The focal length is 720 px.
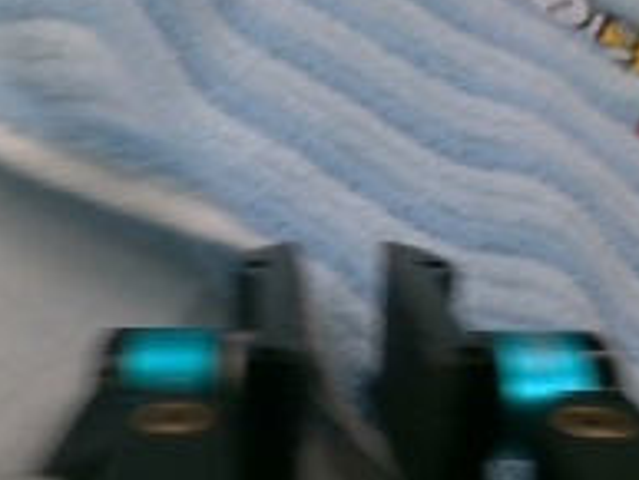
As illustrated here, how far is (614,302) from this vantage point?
126 mm

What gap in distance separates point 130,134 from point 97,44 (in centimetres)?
2.2

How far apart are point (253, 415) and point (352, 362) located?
29 millimetres

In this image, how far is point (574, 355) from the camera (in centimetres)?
7.8

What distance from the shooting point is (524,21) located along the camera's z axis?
17.4cm

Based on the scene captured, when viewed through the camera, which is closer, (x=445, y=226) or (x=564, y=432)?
(x=564, y=432)

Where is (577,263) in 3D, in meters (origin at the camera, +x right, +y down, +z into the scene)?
(0.044, 0.004, 0.128)

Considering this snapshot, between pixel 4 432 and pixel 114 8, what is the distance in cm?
7.4

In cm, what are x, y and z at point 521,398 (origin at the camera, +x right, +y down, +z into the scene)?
(2.1, 1.6, 7.5)

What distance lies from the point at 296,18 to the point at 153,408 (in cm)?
10.3

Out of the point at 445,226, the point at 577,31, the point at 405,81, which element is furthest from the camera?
the point at 577,31

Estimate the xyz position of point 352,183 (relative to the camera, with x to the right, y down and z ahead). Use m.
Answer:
(0.005, -0.009, 0.123)

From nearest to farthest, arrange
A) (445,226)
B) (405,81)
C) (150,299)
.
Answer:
(150,299) < (445,226) < (405,81)

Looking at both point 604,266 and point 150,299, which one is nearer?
point 150,299

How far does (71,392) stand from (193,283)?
0.081ft

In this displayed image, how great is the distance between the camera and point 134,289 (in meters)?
0.10

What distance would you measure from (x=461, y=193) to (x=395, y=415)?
0.05 m

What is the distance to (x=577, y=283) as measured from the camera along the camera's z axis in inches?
4.92

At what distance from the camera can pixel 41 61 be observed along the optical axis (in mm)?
109

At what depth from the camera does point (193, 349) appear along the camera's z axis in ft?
0.25

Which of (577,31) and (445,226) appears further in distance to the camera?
(577,31)

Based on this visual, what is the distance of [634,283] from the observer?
132 mm

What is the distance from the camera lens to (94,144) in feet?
0.33
